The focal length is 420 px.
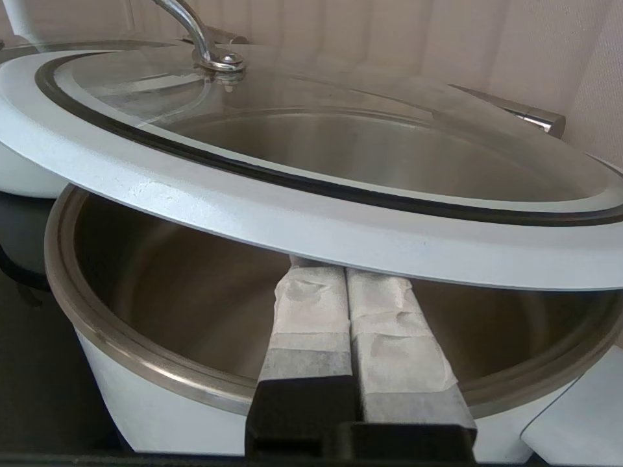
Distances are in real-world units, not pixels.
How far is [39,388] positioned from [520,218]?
0.947ft

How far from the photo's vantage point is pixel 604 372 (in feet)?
0.588

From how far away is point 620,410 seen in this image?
166 mm

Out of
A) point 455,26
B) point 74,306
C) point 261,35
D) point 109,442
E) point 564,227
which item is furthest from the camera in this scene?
point 261,35

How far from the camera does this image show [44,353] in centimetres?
28.4

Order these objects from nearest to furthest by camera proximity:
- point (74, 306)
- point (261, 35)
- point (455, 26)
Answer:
1. point (74, 306)
2. point (455, 26)
3. point (261, 35)

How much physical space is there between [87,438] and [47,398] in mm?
45

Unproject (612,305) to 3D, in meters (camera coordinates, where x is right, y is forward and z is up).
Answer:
(0.125, 0.173, -0.030)

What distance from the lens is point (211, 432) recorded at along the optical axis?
0.474 ft

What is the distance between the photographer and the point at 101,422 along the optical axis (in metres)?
0.241

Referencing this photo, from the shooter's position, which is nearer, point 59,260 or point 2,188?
point 59,260

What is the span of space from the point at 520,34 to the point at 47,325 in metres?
0.448

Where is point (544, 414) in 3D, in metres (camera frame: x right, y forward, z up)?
(0.094, 0.168, -0.073)

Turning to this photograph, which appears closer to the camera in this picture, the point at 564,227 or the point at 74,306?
the point at 564,227

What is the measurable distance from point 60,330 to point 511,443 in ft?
0.970

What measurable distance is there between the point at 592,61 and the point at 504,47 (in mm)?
73

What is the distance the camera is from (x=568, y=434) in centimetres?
16.4

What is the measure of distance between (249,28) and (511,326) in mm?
582

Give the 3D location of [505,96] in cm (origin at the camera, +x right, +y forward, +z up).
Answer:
(17.7, 38.4, 12.5)

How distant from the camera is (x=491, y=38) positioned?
379mm

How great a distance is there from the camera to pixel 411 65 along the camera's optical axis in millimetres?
448

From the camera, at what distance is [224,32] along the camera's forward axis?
682 millimetres

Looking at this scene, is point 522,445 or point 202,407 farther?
point 522,445
